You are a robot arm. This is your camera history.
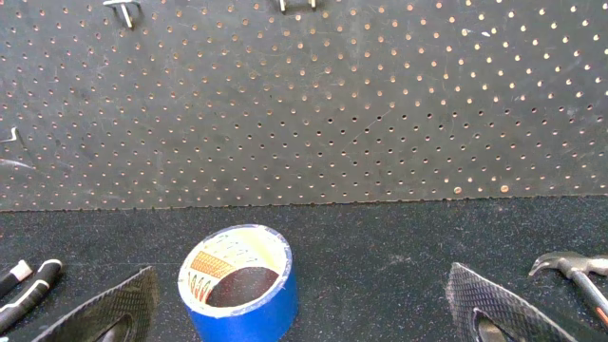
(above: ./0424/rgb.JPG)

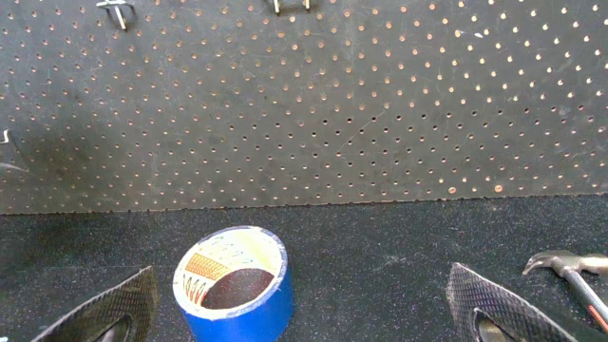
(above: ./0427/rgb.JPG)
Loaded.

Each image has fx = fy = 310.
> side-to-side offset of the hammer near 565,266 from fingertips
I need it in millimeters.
right by 219
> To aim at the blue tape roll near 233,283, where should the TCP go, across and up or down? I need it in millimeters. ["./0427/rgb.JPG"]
left by 66 / down by 152
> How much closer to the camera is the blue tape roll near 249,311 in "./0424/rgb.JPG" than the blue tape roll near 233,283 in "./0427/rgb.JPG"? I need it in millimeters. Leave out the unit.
86
